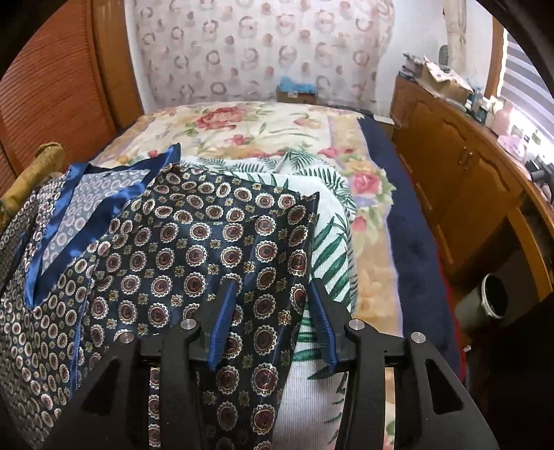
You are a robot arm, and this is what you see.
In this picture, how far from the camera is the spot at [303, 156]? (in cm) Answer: 54.4
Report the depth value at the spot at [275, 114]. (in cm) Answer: 96.9
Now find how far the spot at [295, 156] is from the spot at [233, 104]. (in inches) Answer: 31.9
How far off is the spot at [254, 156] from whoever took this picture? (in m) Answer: 0.689
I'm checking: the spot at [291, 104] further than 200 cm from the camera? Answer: Nope
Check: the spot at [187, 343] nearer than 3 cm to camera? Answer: Nope
